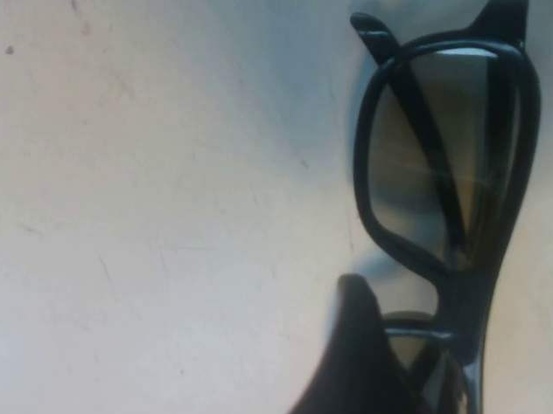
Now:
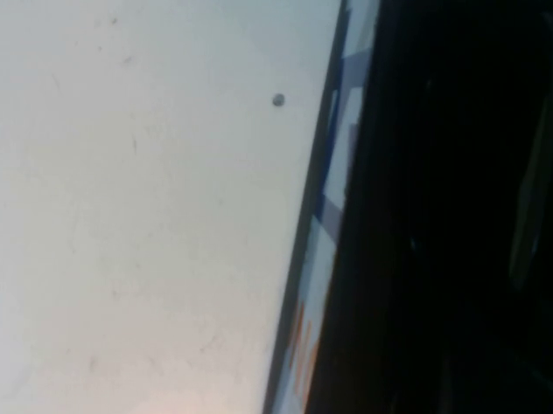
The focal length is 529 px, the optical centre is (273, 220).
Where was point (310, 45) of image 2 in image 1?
out of view
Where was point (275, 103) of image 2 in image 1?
out of view
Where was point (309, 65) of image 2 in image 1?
out of view
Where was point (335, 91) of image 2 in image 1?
out of view
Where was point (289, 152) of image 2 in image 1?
out of view
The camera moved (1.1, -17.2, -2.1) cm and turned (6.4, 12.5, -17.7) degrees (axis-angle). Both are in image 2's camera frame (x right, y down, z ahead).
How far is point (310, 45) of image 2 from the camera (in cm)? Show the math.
Same point in image 1: out of view, so can't triangulate
Depth by eye: about 14.3 cm
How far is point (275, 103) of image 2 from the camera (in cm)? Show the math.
Same point in image 1: out of view, so can't triangulate
Depth by eye: about 14.5 cm
